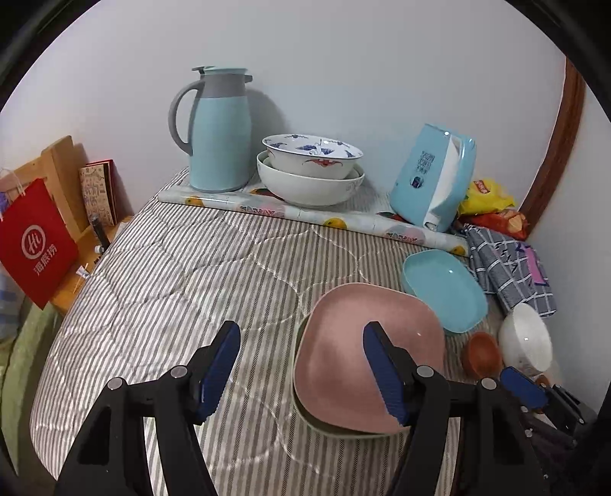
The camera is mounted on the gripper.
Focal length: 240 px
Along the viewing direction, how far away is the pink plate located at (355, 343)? 227 millimetres
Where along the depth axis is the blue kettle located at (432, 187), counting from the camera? 357 millimetres
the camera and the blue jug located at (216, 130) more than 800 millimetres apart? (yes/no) no
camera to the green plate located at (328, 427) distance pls 164 millimetres
